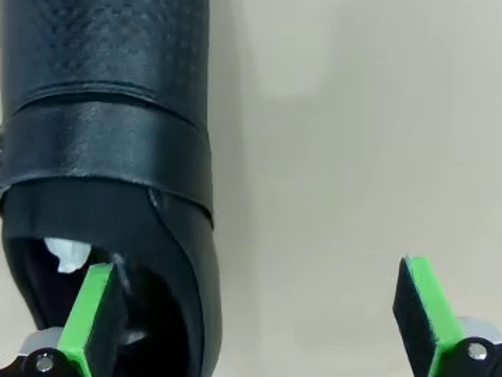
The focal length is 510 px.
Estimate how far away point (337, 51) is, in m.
0.212
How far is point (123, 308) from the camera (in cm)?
13.4
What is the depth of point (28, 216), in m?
0.130
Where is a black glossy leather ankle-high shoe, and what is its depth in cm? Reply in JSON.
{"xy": [100, 161], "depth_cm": 13.1}
